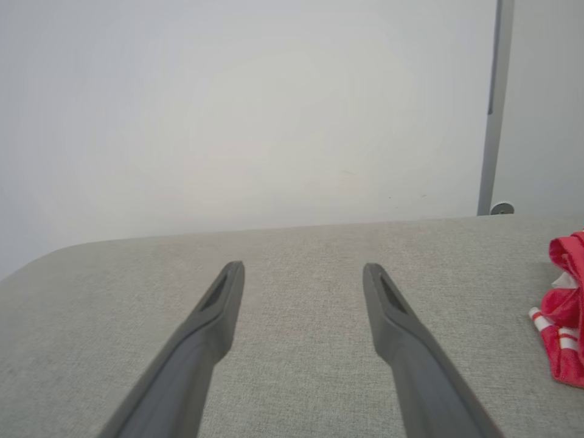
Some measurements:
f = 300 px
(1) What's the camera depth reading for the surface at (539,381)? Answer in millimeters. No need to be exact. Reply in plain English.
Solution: Around 173 mm.
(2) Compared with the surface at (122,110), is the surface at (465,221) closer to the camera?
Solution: yes
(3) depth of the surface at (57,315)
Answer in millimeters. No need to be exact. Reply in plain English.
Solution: The camera is 355 mm from the surface at (57,315).
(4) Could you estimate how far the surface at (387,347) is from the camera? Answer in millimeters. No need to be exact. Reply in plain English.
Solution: I'd estimate 79 mm.
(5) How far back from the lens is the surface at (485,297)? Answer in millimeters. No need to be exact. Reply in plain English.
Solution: Looks like 241 mm.
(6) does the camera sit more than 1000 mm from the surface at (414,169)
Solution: no
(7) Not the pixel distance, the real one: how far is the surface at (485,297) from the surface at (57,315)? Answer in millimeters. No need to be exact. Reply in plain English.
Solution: Best guess: 466 mm.
